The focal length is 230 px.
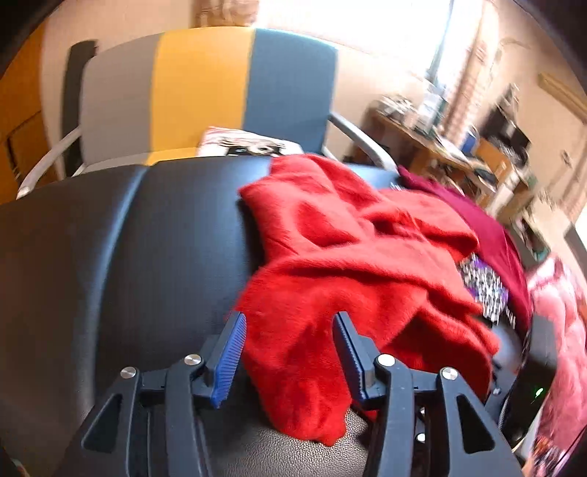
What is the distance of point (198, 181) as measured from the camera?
33.4cm

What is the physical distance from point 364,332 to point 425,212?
11.32 inches

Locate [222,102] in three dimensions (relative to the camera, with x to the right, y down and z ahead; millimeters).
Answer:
(-253, -569, 682)

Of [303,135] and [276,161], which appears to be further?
[303,135]

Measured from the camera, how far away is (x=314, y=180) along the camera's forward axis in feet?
0.971

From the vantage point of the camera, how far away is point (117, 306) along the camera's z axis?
0.599 feet

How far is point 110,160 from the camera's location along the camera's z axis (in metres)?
0.651

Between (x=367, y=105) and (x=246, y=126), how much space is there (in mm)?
819

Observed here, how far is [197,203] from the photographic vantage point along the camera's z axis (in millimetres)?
301

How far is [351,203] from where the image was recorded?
33.3 centimetres

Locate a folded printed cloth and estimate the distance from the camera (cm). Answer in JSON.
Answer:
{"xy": [248, 144], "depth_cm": 71.1}

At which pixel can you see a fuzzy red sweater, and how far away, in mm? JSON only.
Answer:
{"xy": [359, 264], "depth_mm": 156}

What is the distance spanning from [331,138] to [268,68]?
0.710 metres

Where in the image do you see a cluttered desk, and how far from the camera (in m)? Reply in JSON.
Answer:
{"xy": [441, 146], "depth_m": 0.990}

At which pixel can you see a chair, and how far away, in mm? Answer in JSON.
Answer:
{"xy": [201, 85], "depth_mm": 610}

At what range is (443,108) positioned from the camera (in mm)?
876

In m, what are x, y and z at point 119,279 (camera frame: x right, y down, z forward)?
(-0.196, 0.031, 0.202)

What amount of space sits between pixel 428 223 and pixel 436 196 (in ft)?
0.531

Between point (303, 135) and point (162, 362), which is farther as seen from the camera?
point (303, 135)

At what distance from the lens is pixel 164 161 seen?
0.364 meters

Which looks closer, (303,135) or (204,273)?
(204,273)
